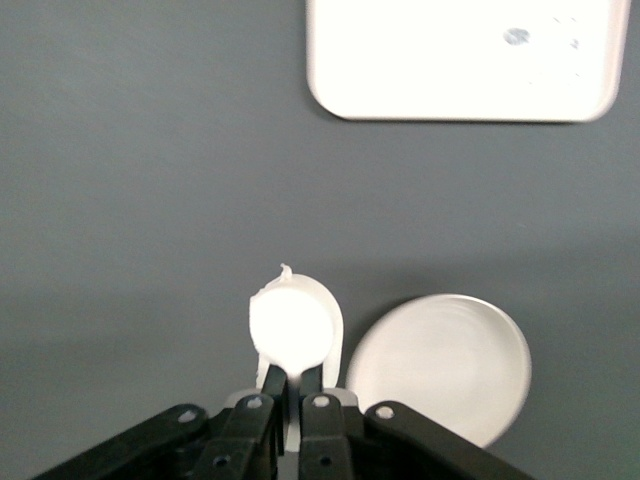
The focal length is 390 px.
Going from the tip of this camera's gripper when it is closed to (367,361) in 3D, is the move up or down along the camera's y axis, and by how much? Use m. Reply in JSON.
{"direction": "down", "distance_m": 0.065}

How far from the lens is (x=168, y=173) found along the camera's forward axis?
361mm

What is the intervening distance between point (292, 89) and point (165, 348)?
28.5 centimetres

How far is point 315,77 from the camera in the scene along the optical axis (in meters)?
0.357

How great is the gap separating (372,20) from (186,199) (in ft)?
0.786

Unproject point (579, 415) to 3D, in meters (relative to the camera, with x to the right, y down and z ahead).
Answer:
(0.319, 0.213, 0.478)

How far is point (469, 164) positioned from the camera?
39.7cm

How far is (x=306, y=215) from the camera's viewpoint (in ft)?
1.266

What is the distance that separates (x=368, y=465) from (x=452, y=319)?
342mm

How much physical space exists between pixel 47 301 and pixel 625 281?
0.624m

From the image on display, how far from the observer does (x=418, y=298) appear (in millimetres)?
419

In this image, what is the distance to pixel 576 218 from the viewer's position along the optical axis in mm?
425

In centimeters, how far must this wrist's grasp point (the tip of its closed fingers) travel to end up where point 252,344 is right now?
25.3

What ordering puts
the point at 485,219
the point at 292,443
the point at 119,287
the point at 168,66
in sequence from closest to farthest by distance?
the point at 292,443 → the point at 168,66 → the point at 119,287 → the point at 485,219

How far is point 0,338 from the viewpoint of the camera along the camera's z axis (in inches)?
14.59

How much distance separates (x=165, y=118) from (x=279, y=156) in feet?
0.355

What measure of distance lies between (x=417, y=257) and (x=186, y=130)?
0.261 meters

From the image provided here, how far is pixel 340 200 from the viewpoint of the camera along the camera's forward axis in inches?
15.24

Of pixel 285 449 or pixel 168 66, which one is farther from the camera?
pixel 168 66

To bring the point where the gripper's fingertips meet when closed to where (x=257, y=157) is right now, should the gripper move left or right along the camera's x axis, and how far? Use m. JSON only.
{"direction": "left", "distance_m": 0.052}

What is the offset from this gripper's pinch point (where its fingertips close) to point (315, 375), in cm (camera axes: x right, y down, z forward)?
(0.8, -1.5, -2.6)

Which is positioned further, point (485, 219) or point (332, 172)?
point (485, 219)

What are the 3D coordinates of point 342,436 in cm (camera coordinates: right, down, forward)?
(0.5, 4.8, 9.6)

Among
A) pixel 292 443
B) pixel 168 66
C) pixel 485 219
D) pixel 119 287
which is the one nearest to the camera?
pixel 292 443

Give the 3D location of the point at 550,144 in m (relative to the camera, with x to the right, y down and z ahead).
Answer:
(0.239, -0.105, 0.404)

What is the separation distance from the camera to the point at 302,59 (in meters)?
0.357

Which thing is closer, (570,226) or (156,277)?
(156,277)
